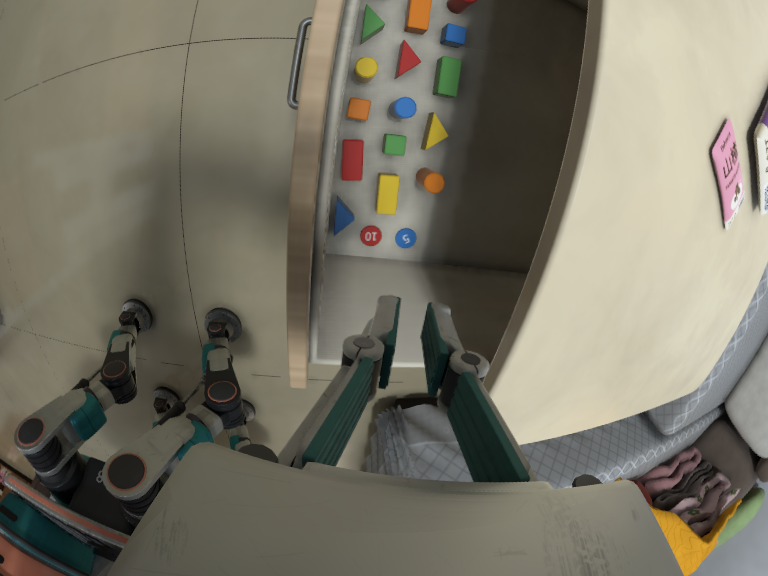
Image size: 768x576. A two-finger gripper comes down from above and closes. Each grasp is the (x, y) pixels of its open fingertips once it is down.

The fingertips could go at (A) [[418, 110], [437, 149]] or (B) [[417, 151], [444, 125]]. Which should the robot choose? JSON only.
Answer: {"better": "B", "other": "blocked"}

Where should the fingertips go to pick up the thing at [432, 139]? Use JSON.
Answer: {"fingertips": [[418, 128], [449, 136]]}

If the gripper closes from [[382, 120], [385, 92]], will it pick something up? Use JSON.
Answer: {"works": false, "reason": "slips"}

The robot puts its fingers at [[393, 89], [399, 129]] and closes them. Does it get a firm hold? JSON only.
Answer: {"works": true}

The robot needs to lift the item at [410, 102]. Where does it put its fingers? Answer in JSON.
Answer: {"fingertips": [[383, 109], [418, 108]]}

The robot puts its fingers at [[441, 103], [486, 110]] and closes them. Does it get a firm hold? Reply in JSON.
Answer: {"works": false, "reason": "slips"}

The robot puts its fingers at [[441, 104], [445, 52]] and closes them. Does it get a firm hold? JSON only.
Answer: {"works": true}

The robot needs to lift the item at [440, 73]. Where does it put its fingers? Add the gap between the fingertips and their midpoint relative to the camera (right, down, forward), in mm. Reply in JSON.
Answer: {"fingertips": [[427, 74], [460, 82]], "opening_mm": 52, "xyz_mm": [89, -308, 382]}

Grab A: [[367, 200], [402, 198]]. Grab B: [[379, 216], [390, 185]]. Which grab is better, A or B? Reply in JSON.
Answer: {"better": "A", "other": "finger_hits_object"}

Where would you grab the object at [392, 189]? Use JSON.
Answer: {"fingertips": [[368, 190], [402, 192]]}

